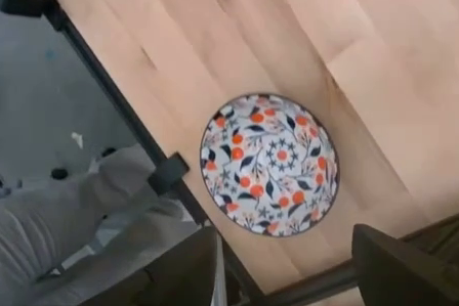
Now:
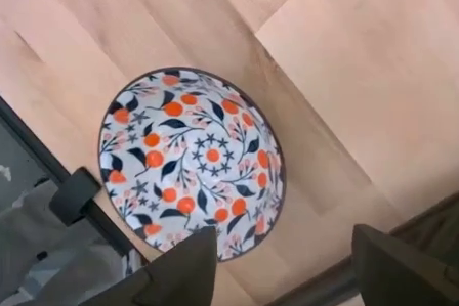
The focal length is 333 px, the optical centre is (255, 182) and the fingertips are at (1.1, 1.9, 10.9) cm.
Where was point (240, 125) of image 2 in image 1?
[306, 135]
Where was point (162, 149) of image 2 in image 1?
[243, 147]
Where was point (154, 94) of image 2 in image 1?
[245, 108]
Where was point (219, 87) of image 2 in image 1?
[297, 109]
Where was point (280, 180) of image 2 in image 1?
[335, 182]
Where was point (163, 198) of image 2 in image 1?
[240, 183]
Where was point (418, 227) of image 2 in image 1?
[439, 229]
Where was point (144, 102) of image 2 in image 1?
[238, 113]
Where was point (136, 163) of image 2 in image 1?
[224, 156]
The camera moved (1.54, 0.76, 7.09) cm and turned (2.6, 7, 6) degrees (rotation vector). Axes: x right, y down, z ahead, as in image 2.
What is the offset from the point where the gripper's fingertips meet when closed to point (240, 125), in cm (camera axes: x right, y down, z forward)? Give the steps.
In image 1: (306, 135)
Lens distortion: small
Without the rotation = (306, 135) rotated by (-2.6, -7, -6) degrees = (261, 148)
Disparity in y = 148 - 125 = 23 px
Pixels from centre = 148 - 182 = -34 px
Depth = (focal length · move down - pixels from centre · move ahead) / disparity = (333 · 0.76 - (-34) · 7.09) / 23 = (253.08 - (-241.06)) / 23 = 494.14 / 23 = 21.5 cm
Right of the camera = (x - centre x) · depth / focal length = (240 - 255) · 21.5 / 333 = -1.0 cm
Down from the camera = (y - centre y) · depth / focal length = (125 - 182) · 21.5 / 333 = -3.7 cm
From the fingertips = (right, down, depth) - fingertips = (-1.0, -3.7, 21.5) - (1.1, 1.9, 10.9) = (-2.1, -5.6, 10.6) cm
If I closed now, would that point be between the fingertips? no
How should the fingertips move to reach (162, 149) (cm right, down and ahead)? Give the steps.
In image 1: (243, 147)
Lens distortion: small
Without the rotation = (243, 147) rotated by (-2.6, -7, -6) degrees = (199, 165)
Disparity in x = 199 - 162 = 37 px
Pixels from centre = 199 - 255 = -56 px
Depth = (focal length · move right - pixels from centre · move ahead) / disparity = (333 · 1.54 - (-56) · 7.09) / 37 = (512.82 - (-397.04)) / 37 = 909.86 / 37 = 24.6 cm
Right of the camera = (x - centre x) · depth / focal length = (162 - 255) · 24.6 / 333 = -6.9 cm
Down from the camera = (y - centre y) · depth / focal length = (149 - 182) · 24.6 / 333 = -2.4 cm
From the fingertips = (right, down, depth) - fingertips = (-6.9, -2.4, 24.6) - (1.1, 1.9, 10.9) = (-8.0, -4.3, 13.7) cm
If I closed now, would that point be between the fingertips? no
